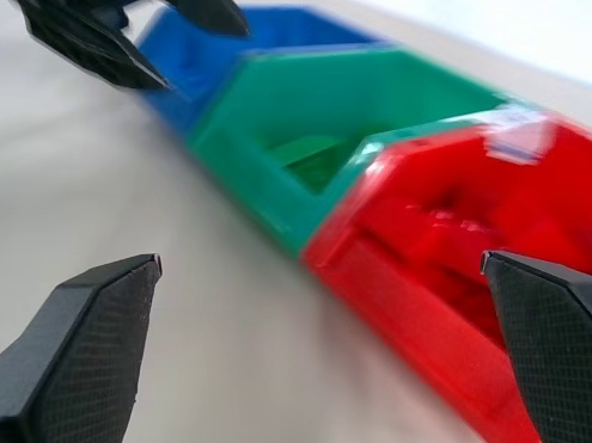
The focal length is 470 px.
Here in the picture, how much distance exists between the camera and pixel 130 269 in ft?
0.28

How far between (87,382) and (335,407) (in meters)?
0.14

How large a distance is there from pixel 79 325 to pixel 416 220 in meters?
0.16

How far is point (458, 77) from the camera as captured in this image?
0.32m

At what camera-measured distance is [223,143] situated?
277 millimetres

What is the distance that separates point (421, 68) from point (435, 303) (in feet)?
0.68

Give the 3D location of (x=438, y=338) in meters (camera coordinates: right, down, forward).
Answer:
(0.056, 0.046, 0.182)

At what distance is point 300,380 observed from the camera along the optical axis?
0.20 metres

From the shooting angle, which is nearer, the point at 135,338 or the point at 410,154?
the point at 135,338

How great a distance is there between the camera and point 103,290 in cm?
7.4

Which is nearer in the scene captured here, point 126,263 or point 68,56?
point 126,263

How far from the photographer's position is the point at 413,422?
18.4 centimetres

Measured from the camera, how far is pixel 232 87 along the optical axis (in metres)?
0.29

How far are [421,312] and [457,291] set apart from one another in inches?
1.07

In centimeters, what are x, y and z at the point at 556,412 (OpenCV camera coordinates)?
(4.2, 3.1, 7.4)

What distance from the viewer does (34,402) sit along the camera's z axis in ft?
0.18

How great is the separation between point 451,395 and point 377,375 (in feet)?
0.12

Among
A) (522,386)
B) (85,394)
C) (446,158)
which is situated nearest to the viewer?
(85,394)

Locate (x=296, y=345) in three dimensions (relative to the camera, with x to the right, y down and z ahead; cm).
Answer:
(0.0, 5.6, 21.1)

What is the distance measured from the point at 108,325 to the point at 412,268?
0.15 meters

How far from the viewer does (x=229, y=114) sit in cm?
29.2

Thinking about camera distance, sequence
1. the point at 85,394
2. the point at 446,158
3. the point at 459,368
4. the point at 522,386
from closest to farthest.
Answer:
the point at 85,394 < the point at 522,386 < the point at 459,368 < the point at 446,158

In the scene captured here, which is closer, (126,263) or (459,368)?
(126,263)
